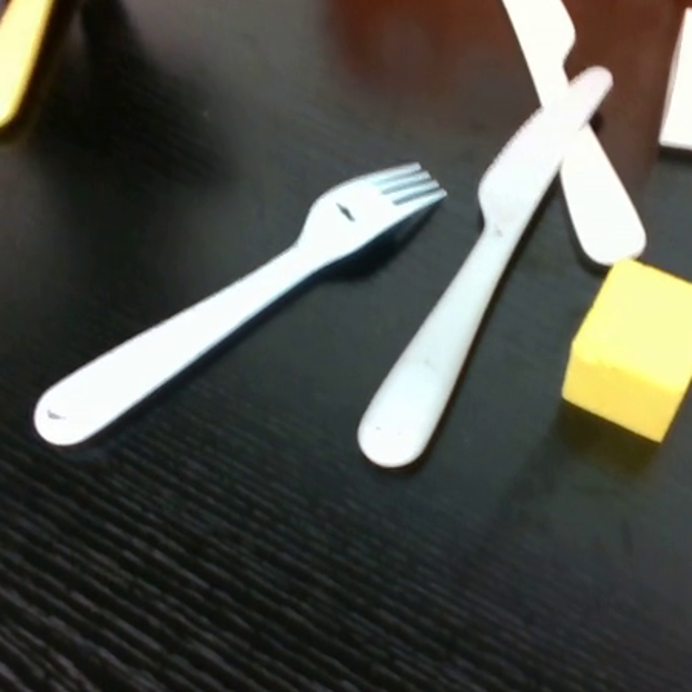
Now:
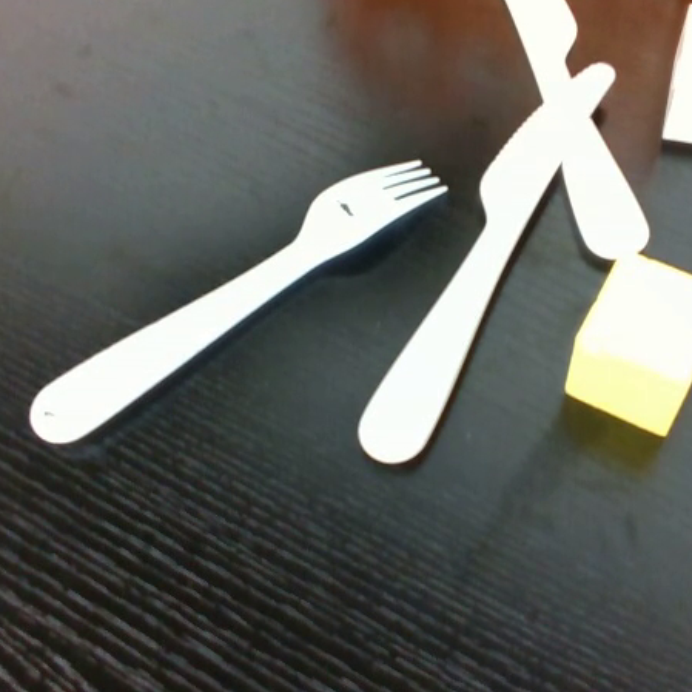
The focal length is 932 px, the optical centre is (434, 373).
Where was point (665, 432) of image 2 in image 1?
[660, 438]
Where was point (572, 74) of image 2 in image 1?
[570, 79]
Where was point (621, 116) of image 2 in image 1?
[619, 121]
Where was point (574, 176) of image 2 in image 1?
[571, 181]
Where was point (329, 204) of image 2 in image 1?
[329, 207]
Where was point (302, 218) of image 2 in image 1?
[303, 221]
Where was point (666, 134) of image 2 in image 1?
[663, 140]
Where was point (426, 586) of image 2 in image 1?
[424, 589]
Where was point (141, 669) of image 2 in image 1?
[143, 670]
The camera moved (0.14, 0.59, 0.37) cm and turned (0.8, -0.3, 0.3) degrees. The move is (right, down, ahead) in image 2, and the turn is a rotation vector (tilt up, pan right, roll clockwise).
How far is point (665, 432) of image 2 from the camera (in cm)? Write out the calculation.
Match in image 1: (660, 438)
Lens distortion: small
Without the rotation = (660, 438) rotated by (-0.8, 0.3, -0.3) degrees = (666, 450)
Parallax in y = 450 - 432 = 18 px
Pixels from centre = 450 - 373 = 77 px
Depth = (focal length · move down - pixels from centre · move ahead) / parallax = (932 · 0.59 - 77 · 0.37) / 18 = (549.88 - 28.49) / 18 = 521.39 / 18 = 29.0 cm
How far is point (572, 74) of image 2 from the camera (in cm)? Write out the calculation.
Match in image 1: (570, 79)
Lens distortion: small
Without the rotation = (570, 79) rotated by (-0.8, 0.3, -0.3) degrees = (573, 92)
Parallax in y = 92 - 74 = 18 px
Pixels from centre = 92 - 373 = -281 px
Depth = (focal length · move down - pixels from centre · move ahead) / parallax = (932 · 0.59 - (-281) · 0.37) / 18 = (549.88 - (-103.97)) / 18 = 653.85 / 18 = 36.3 cm
